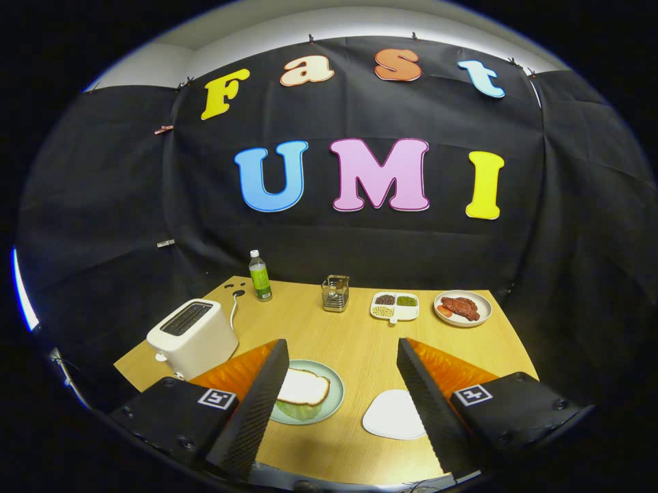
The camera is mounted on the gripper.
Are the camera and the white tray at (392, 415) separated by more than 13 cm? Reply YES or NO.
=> YES
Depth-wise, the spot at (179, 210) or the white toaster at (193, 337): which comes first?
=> Comparing the spot at (179, 210) with the white toaster at (193, 337), the nearer to the camera is the white toaster at (193, 337).
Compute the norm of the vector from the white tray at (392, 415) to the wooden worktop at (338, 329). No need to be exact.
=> The white tray at (392, 415) and the wooden worktop at (338, 329) are 35 cm apart.
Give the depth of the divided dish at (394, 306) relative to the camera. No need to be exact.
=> From the viewpoint of this photo, the divided dish at (394, 306) is 66 cm away.
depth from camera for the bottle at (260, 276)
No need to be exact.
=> From where the picture was taken, the bottle at (260, 276) is about 76 cm away.
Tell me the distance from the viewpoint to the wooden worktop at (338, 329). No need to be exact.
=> The distance between the camera and the wooden worktop at (338, 329) comes out to 61 cm.
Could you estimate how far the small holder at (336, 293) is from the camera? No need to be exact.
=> The small holder at (336, 293) appears at a camera distance of 69 cm.
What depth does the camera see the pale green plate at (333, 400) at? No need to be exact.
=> From the lens, the pale green plate at (333, 400) is about 34 cm away.
